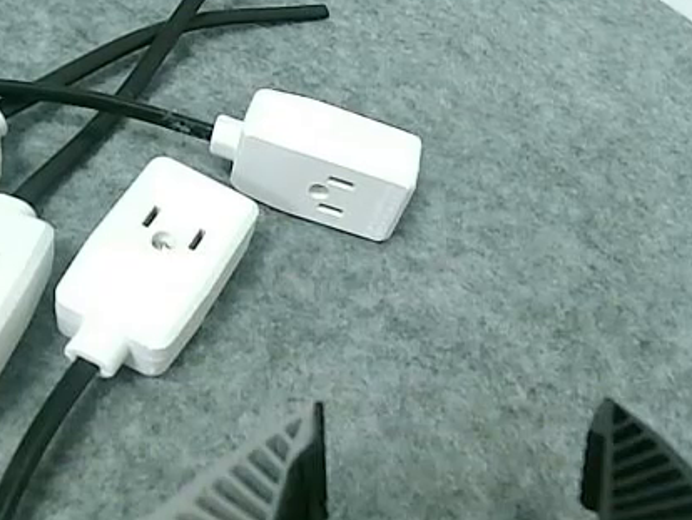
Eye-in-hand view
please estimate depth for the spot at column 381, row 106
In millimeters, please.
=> 224 mm
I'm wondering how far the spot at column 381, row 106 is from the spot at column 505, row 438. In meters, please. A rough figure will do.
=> 0.10 m
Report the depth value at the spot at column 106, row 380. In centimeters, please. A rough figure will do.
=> 16 cm
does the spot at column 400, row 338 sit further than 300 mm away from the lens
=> No
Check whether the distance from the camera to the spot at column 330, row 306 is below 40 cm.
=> Yes
